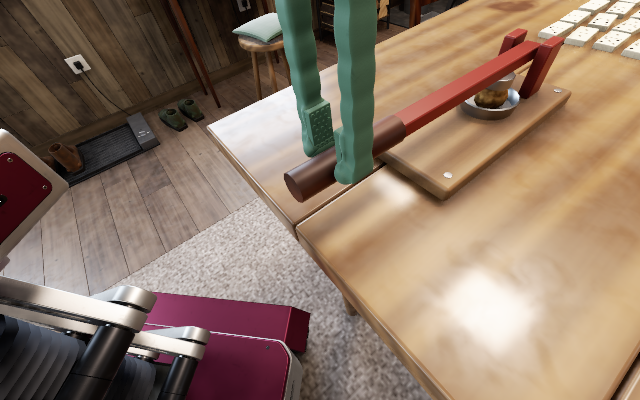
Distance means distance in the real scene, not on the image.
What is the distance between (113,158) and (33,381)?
1.59 metres

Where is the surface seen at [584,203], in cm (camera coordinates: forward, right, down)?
(24.1, 22.9, 0.3)

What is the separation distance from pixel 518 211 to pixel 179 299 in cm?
86.4

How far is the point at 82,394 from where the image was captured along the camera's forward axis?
0.30m

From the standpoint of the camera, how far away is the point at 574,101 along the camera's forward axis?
0.33 meters

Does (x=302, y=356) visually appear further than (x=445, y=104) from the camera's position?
Yes

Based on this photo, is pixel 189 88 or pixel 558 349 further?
pixel 189 88

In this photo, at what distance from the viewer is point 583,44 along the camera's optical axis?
0.40 meters

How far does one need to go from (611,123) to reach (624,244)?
16.4cm

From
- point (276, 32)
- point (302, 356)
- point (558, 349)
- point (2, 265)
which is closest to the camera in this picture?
point (558, 349)

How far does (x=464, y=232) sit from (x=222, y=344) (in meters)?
0.64

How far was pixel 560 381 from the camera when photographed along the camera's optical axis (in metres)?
0.17

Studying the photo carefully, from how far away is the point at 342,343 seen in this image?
34.45 inches

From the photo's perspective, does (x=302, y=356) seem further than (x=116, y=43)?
No

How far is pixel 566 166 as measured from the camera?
269 millimetres

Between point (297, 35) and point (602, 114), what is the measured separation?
36.2 cm

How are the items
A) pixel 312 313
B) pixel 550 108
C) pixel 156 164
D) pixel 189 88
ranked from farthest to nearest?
pixel 189 88 > pixel 156 164 > pixel 312 313 > pixel 550 108

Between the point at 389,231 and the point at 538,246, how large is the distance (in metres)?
0.12

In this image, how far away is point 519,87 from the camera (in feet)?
1.08

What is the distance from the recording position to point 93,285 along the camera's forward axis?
111.4 cm

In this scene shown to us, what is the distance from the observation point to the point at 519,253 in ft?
0.72

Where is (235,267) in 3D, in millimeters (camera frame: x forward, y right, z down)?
(1091, -330, 264)

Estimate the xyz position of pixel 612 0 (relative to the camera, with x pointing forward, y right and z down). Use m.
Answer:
(0.481, 0.504, -0.344)
